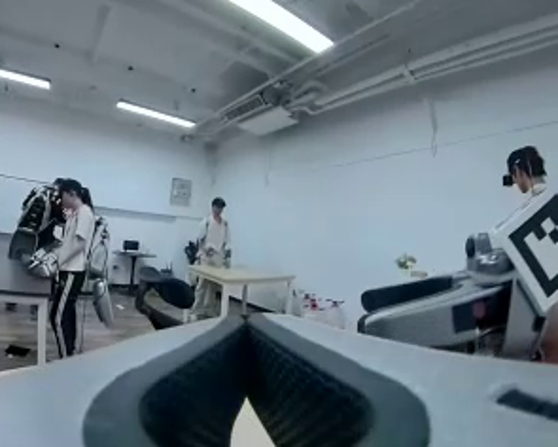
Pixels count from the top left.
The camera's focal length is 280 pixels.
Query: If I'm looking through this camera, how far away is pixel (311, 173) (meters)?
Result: 4.102 m
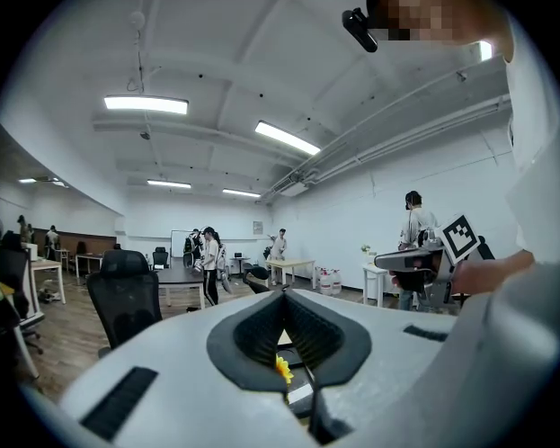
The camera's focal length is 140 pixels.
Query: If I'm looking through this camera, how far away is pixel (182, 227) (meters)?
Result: 4.350 m
